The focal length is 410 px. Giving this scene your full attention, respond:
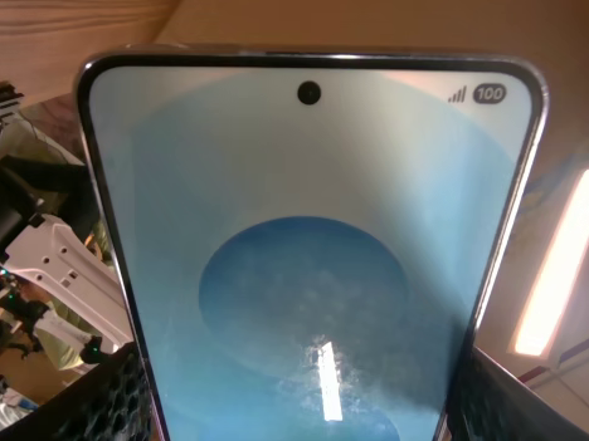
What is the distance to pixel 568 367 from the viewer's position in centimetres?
206.1

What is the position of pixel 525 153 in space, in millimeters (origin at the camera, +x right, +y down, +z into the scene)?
(39, -11, 68)

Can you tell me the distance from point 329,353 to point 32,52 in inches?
23.04

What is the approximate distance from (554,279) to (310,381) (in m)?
2.098

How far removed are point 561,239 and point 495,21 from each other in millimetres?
1489

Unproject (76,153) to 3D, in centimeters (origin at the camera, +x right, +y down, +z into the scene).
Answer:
(-117.7, -36.0, 220.6)

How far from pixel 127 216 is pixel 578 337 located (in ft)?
7.758

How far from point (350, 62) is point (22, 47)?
0.562 metres

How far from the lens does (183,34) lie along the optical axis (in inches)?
32.77

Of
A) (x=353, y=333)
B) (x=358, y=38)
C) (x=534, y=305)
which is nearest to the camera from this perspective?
(x=353, y=333)

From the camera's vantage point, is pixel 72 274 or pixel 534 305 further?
pixel 534 305

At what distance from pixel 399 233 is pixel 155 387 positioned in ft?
0.215

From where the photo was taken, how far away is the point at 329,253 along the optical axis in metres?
0.078

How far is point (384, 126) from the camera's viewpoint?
0.219 feet

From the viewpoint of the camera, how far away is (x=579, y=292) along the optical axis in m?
1.996

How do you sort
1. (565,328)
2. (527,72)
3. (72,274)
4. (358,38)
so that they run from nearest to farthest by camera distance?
1. (527,72)
2. (72,274)
3. (358,38)
4. (565,328)

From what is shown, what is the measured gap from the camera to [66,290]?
0.415 m

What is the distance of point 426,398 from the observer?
0.094m

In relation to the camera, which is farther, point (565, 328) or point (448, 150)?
point (565, 328)

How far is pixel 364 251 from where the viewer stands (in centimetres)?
7.8

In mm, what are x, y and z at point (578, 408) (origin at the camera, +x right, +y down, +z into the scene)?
(1395, 928, 1964)

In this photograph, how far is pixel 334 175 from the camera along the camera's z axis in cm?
7.1

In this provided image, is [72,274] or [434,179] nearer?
[434,179]
